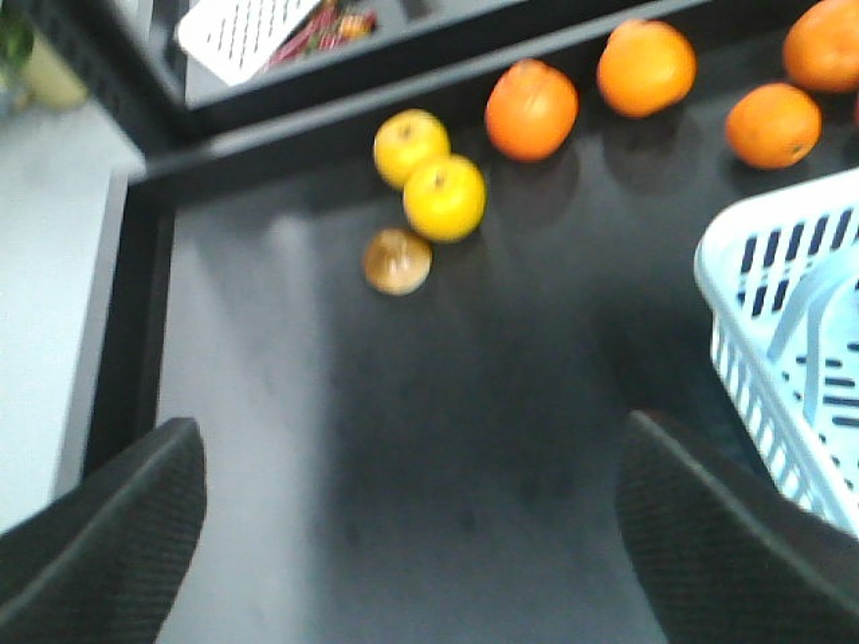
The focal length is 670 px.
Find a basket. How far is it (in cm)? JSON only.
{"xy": [776, 258], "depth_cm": 47.7}
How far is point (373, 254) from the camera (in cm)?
64.9
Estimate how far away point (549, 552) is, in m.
0.479
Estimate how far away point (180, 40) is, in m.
0.975
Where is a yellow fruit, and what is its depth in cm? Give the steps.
Position in the image: (446, 191)
Endpoints: (436, 158), (454, 241)
Size in pixels = sqrt((454 - 436)**2 + (241 - 158)**2) = 85 px
Actual size ~ 8.1 cm
Distance = focal length * actual size / size in pixels = 670 * 8.1 / 85 = 63.8 cm
